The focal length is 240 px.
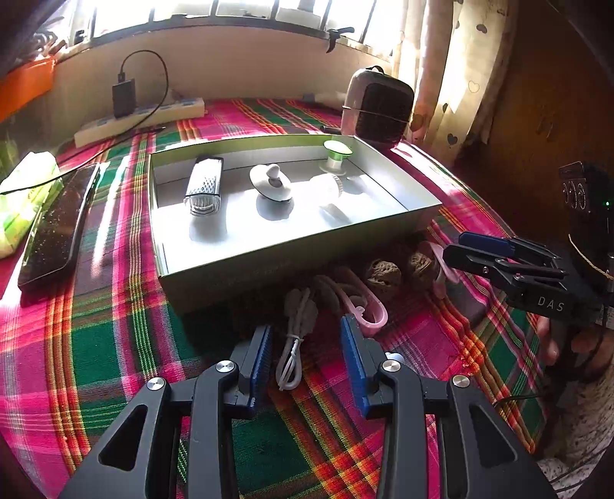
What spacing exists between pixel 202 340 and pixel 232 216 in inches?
3.92

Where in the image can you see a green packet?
[23, 200]

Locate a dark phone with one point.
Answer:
(58, 227)

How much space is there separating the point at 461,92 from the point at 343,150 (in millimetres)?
829

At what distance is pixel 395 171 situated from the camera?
0.780ft

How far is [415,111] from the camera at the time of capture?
44.7 centimetres

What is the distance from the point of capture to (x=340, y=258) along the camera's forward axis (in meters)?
0.163

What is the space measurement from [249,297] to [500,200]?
43.28 inches

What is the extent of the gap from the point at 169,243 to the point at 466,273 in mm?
267

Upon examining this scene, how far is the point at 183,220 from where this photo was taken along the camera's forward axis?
0.163 m

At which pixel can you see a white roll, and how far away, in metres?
[326, 186], 0.192 metres

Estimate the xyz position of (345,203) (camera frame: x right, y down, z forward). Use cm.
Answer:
(3.7, -5.5, 22.1)

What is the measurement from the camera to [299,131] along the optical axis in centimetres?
34.1

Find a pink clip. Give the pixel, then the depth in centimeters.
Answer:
(367,303), 13.8 centimeters

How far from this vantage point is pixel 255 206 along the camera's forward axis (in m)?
0.190

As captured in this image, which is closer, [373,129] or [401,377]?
[401,377]

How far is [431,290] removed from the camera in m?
0.172

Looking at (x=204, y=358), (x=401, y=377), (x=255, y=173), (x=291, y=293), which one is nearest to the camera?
(x=401, y=377)

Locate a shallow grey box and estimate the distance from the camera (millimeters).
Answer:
(292, 257), 131 millimeters

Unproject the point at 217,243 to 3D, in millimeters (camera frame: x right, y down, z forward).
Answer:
(-62, -12, 157)

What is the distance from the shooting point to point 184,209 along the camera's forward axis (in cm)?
17.1

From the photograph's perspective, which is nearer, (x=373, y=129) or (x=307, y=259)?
(x=307, y=259)

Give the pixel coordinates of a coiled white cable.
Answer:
[296,338]
